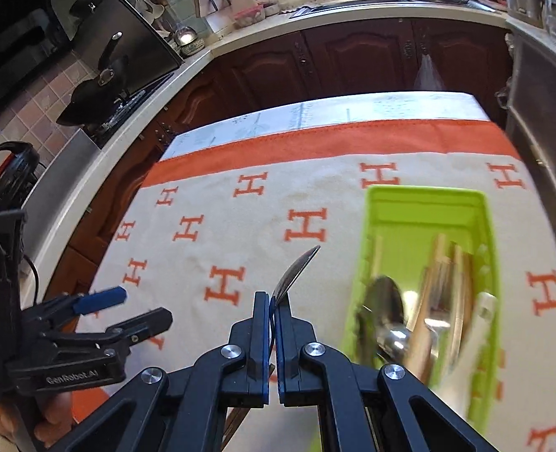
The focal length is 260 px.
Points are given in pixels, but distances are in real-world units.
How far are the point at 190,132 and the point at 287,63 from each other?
1.554ft

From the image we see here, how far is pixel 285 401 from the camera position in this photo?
66 millimetres

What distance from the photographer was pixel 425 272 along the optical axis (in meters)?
0.200

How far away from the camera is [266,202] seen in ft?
1.060

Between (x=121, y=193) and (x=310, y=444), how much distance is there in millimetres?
623

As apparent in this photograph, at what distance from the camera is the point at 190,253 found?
0.320m

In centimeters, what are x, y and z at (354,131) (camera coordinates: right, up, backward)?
(11.3, 14.0, -34.6)

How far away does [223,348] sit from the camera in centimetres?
7.8

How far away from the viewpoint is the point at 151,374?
0.062 meters

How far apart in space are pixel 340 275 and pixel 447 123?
11.08 inches

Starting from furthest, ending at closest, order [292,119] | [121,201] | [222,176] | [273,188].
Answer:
[121,201] → [292,119] → [222,176] → [273,188]

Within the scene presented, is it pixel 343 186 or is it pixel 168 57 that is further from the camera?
pixel 168 57

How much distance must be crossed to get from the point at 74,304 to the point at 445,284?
326mm

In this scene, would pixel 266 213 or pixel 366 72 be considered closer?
pixel 266 213

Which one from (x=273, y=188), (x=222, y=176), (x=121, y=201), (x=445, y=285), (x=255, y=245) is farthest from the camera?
(x=121, y=201)

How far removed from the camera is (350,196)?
11.14 inches

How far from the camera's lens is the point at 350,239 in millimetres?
252

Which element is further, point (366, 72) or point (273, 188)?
point (366, 72)

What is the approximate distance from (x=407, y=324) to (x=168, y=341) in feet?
0.819

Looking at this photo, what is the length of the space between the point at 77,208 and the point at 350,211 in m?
0.520

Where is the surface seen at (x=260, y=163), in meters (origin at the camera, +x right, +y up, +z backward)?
(-0.026, 0.095, -0.377)

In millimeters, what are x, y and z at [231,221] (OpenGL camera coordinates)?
(-60, 7, -328)

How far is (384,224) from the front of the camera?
24.2 cm
